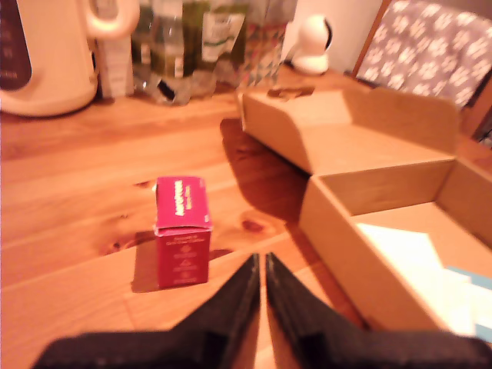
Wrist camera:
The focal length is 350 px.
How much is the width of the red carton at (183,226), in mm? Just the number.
44

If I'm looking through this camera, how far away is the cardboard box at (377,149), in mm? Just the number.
472

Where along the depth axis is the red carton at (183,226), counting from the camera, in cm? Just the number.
28.2

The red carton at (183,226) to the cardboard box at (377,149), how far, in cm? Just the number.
30.8

